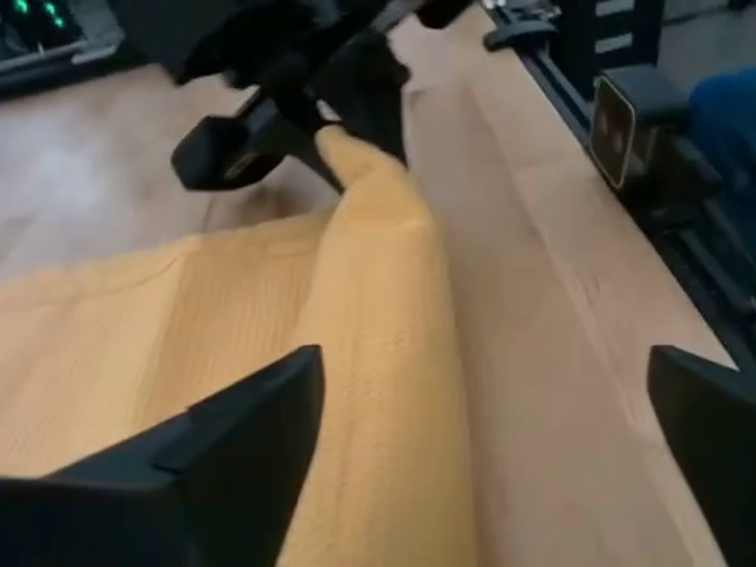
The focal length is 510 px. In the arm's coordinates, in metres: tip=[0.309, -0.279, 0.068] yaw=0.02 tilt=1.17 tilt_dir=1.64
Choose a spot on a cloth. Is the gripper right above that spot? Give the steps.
Cloth: at (81, 352)
Where the gripper would land: (504, 538)
Error right in the picture ≈ -0.204 m
Error up in the picture ≈ 0.100 m
Picture right, in the arm's axes = (cos(yaw), sin(yaw)) = (cos(0.02), sin(0.02)) = (1.000, 0.020)
Picture up, in the arm's axes = (-sin(yaw), cos(yaw)) = (-0.020, 1.000)
Move = error right × picture right + error up × picture up = -0.204 × (1.000, 0.020) + 0.100 × (-0.020, 1.000) = (-0.206, 0.096) m
Goal = tip + move = (0.309, -0.279) + (-0.206, 0.096) = (0.103, -0.183) m
Distance to move = √((-0.206)² + 0.096²) = 0.227 m
Lined up (within 0.02 m)? 0.227 ≥ 0.02, so no
